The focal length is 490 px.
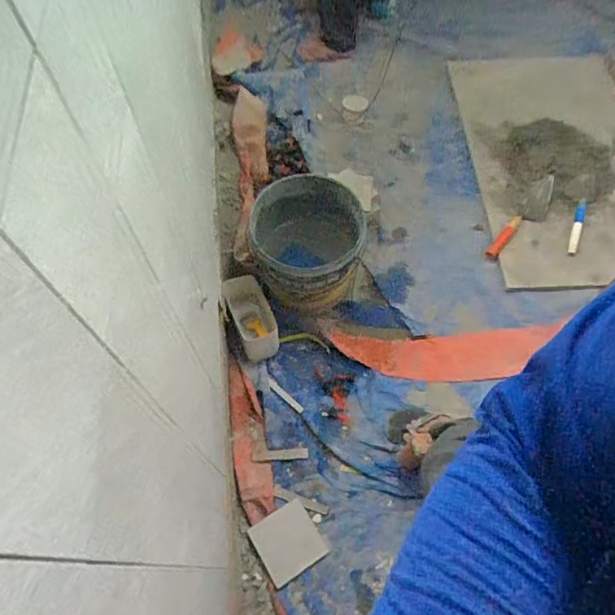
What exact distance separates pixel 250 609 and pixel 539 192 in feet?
5.46

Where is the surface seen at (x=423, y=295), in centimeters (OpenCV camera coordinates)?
(39.4, -4.0, 165.5)

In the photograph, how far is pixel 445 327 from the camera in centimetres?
162.8

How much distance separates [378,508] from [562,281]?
104.6cm

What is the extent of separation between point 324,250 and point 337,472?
2.233ft

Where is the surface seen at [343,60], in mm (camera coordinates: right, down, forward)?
(137, -937, 1848)

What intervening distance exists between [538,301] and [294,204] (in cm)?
90.3

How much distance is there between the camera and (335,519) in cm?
127.3

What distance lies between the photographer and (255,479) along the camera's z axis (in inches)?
51.36

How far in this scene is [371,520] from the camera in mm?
1262

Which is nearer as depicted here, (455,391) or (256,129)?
(455,391)

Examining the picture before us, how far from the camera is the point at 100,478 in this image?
34.3cm

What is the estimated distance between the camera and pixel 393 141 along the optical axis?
1.80 m

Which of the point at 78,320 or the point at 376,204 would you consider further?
the point at 376,204

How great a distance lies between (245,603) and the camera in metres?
1.17

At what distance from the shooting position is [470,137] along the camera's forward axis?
6.392ft

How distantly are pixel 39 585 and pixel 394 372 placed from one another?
1.27 m

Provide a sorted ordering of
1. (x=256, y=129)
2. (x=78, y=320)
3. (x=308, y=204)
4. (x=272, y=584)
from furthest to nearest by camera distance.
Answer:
(x=256, y=129) > (x=308, y=204) > (x=272, y=584) > (x=78, y=320)

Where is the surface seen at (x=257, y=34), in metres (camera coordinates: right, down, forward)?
(-0.225, -1.226, 2.189)

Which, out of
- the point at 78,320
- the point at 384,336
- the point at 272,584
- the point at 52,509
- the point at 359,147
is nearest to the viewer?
the point at 52,509

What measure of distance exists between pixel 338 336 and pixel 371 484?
447 mm

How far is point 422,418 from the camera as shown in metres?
1.38

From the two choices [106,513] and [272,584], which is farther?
[272,584]
